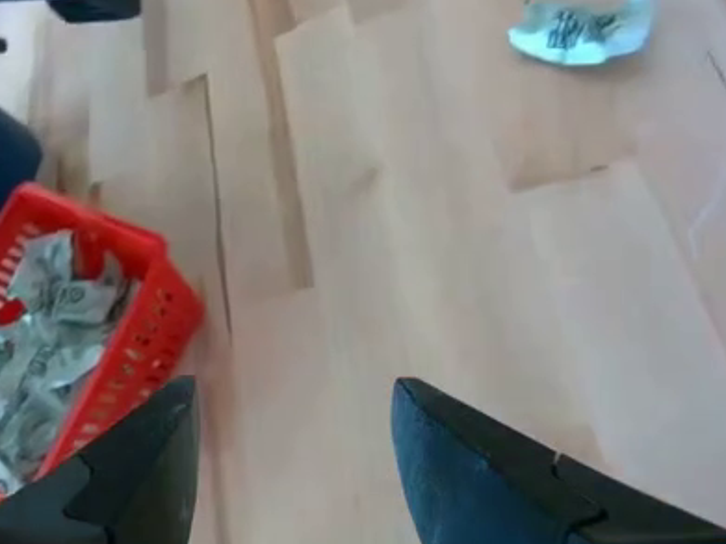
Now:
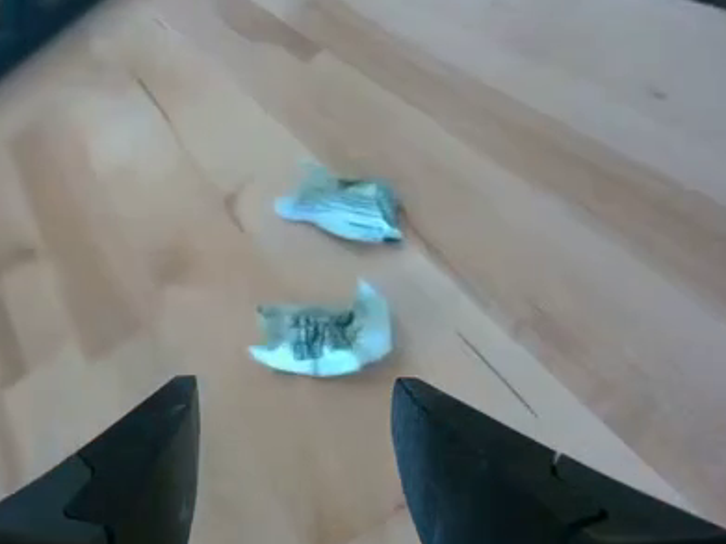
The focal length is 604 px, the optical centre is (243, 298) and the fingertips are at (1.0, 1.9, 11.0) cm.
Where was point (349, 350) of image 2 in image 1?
[600, 44]
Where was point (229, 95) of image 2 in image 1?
out of view
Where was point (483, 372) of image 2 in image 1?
[715, 85]
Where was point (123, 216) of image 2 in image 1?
out of view
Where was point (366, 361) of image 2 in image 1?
[613, 54]
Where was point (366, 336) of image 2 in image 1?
[621, 34]
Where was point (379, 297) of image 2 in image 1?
[647, 4]
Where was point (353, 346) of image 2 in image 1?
[606, 41]
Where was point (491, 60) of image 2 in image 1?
out of view
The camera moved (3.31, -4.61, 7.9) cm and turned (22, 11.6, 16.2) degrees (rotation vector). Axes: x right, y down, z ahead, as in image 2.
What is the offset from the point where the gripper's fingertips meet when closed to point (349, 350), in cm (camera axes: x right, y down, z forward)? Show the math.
Same point in image 1: (600, 44)
Lens distortion: small
Corrected for the turn = (600, 44) rotated by (-22, -11.6, -16.2) degrees = (387, 239)
Parallax in y = 239 - 350 = -111 px
Pixels from centre = 239 - 298 = -59 px
Depth = (focal length * move down - pixels from centre * move ahead) / parallax = (604 * (-4.61) - (-59) * 7.9) / (-111) = (-2784.44 - (-466.1)) / (-111) = -2318.34 / (-111) = 20.9 cm
Right of the camera = (x - centre x) * depth / focal length = (349 - 243) * 20.9 / 604 = 3.7 cm
Down from the camera = (y - centre y) * depth / focal length = (350 - 298) * 20.9 / 604 = 1.8 cm
From the fingertips = (right, down, depth) - fingertips = (3.7, 1.8, 20.9) - (1.0, 1.9, 11.0) = (2.7, -0.1, 9.9) cm
Would closing now pinch that exact spot? no
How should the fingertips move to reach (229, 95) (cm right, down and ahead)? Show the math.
Same point in image 1: out of view, so can't triangulate
Depth ~ 31.6 cm
Right of the camera = (x - centre x) * depth / focal length = (229 - 243) * 31.6 / 604 = -0.7 cm
Down from the camera = (y - centre y) * depth / focal length = (95 - 298) * 31.6 / 604 = -10.6 cm
From the fingertips = (right, down, depth) - fingertips = (-0.7, -10.6, 31.6) - (1.0, 1.9, 11.0) = (-1.7, -12.5, 20.6) cm
Would closing now pinch that exact spot? no
